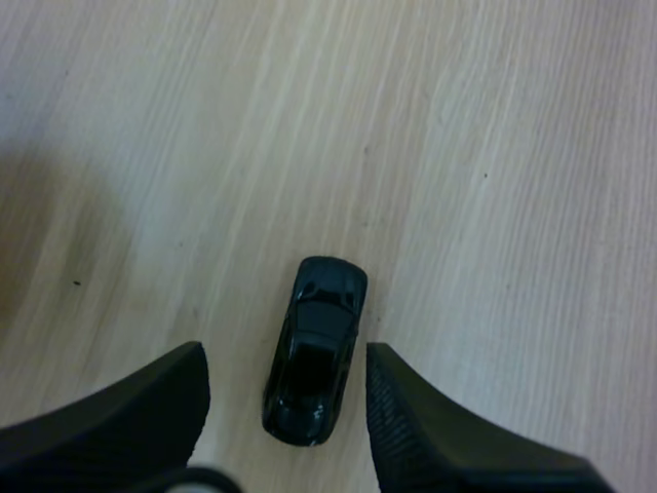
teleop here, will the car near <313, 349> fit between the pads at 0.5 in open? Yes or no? no
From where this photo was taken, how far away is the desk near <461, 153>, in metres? about 0.173 m
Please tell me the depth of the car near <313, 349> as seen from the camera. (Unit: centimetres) about 13.9 cm
